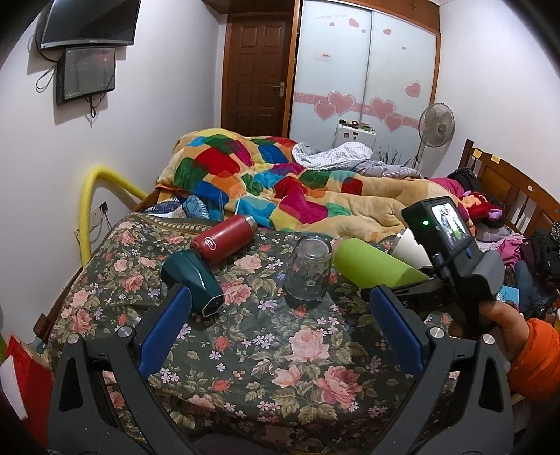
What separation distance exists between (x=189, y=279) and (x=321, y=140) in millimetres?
2119

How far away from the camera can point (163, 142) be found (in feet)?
5.230

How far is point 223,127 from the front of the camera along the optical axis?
105.18 inches

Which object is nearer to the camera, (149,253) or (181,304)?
(181,304)

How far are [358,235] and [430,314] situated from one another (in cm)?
35.0

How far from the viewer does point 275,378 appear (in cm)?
22.2

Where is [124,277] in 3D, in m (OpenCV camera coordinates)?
(-0.325, 0.109, 0.352)

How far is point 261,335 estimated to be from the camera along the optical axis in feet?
0.898

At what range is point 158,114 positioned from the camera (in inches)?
54.91

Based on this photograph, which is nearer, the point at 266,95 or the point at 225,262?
the point at 225,262

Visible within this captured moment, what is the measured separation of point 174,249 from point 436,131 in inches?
78.43

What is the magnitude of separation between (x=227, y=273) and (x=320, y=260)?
168mm

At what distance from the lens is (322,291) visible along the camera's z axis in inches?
12.84

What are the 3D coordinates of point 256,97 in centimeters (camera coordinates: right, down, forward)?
(-31.5, -163.7, 240.3)

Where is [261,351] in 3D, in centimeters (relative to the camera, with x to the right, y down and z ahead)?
(-2.5, 17.0, 25.3)

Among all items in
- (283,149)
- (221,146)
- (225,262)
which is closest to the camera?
(225,262)

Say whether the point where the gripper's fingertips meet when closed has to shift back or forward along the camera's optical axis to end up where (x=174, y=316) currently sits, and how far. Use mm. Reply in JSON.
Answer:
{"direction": "back", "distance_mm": 43}

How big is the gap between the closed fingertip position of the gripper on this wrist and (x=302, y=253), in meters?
0.167

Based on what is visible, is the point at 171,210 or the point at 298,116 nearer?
the point at 171,210

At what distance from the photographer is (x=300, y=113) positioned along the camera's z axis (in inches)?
77.20

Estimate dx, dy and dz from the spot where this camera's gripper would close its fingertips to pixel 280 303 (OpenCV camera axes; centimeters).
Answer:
(0.1, 8.6, 18.7)

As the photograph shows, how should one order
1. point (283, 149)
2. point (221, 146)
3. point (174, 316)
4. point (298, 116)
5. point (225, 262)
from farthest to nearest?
point (298, 116)
point (283, 149)
point (221, 146)
point (225, 262)
point (174, 316)

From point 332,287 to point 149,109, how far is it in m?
1.749

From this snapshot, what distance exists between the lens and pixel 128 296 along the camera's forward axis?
0.324 metres

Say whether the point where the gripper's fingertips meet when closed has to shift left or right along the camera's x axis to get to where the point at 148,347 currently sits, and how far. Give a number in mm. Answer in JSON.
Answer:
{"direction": "left", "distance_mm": 51}

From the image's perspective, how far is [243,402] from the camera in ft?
0.633

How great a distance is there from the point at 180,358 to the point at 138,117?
5.312 ft
